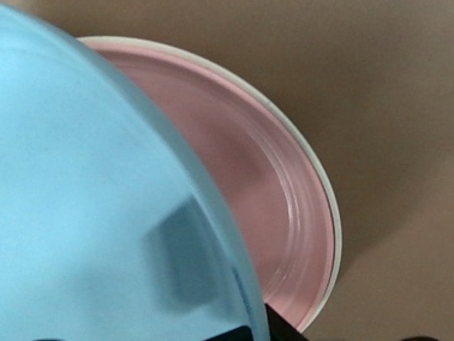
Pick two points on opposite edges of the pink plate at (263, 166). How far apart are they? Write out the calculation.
Real span ≈ 13.7 cm
Opposite edges: (160, 44), (332, 287)
Span in pixels = √((332 - 160)² + (287 - 44)²) = 298 px
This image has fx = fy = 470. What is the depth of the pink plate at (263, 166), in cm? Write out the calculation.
Depth = focal length × real span / span in pixels = 470 × 13.7 / 298 = 21.6 cm
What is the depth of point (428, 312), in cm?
27.2
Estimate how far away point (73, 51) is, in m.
0.130
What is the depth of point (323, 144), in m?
0.231
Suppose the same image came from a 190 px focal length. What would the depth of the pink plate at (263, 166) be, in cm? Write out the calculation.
Depth = focal length × real span / span in pixels = 190 × 13.7 / 298 = 8.7 cm
